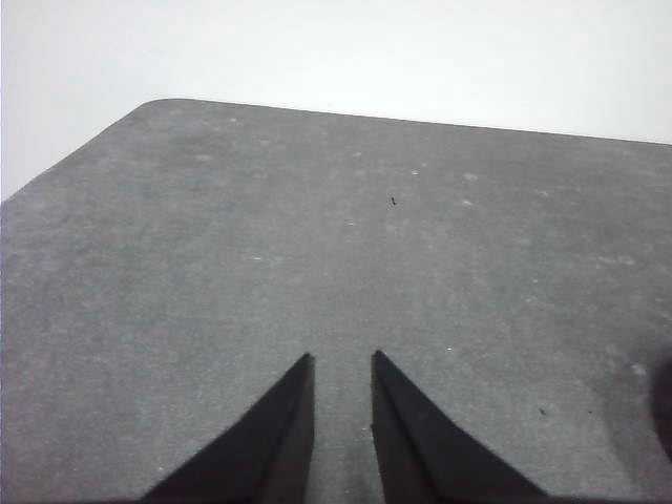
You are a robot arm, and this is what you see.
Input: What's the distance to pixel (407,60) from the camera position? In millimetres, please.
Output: Depth: 666mm.
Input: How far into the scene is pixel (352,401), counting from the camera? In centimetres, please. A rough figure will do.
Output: It's about 26cm away.
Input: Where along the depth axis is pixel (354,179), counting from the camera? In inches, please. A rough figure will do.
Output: Its depth is about 20in.
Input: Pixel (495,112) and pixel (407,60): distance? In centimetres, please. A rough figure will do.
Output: Close to 15cm.
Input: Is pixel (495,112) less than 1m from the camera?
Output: yep
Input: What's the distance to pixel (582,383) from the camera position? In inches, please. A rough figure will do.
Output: Its depth is about 11in.
